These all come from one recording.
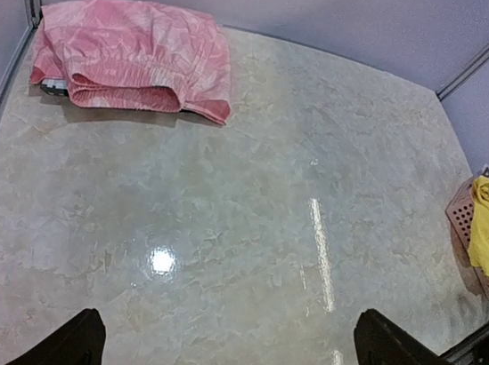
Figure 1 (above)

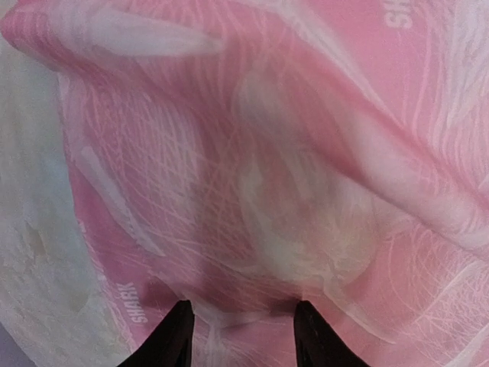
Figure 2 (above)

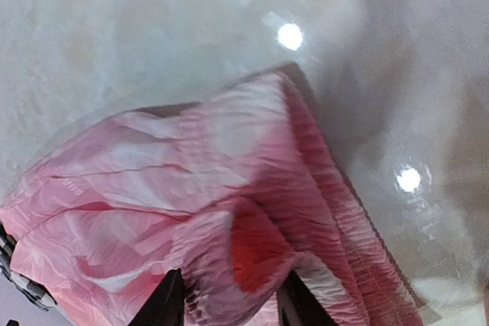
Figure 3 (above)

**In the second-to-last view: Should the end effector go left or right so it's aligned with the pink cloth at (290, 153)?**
Right

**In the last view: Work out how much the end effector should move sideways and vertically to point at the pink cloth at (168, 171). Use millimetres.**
28 millimetres to the left, then 20 millimetres up

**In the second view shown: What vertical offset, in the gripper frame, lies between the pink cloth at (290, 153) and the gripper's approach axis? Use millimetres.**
62 millimetres up

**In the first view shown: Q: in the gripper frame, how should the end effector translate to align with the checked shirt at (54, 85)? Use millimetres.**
247 millimetres to the left, then 49 millimetres up

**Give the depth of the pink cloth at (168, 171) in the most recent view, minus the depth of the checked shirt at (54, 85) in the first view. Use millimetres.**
-241 millimetres

